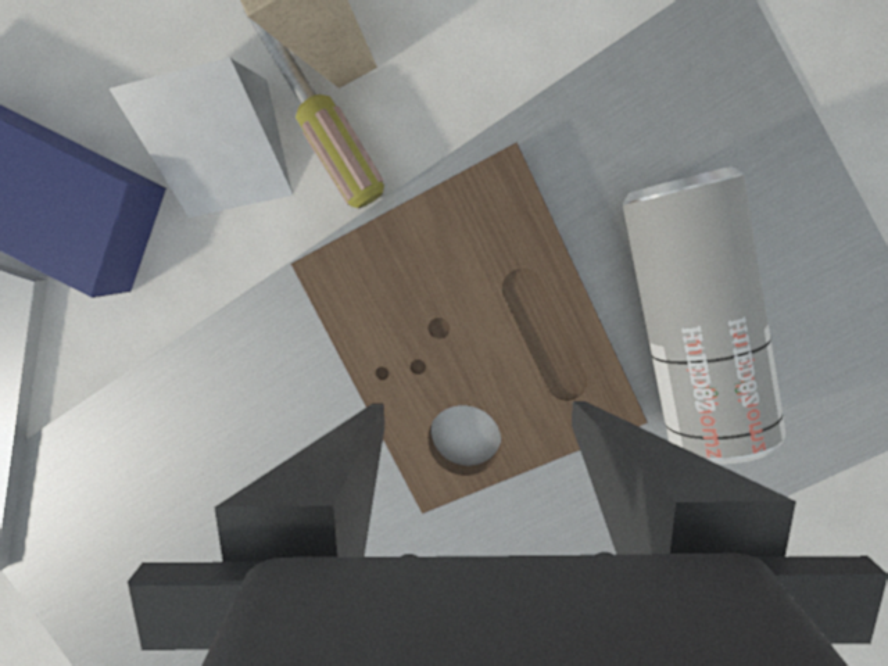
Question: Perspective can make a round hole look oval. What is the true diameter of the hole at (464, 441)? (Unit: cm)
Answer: 4

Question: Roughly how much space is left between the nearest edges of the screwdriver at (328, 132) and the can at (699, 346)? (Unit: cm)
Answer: 12

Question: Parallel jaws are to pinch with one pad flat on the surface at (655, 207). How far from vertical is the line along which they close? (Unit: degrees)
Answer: 41

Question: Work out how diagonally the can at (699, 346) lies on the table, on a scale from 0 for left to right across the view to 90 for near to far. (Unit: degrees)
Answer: 76

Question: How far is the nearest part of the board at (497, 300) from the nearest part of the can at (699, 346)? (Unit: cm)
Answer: 1

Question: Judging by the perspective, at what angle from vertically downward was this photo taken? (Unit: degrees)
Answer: 13

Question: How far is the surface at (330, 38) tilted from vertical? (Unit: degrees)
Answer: 0

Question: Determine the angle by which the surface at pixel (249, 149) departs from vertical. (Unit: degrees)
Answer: 57

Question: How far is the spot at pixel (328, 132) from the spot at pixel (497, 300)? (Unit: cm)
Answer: 12

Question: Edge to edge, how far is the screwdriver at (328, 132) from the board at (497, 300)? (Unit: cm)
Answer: 1

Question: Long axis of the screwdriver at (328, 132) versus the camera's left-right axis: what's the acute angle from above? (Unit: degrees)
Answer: 58

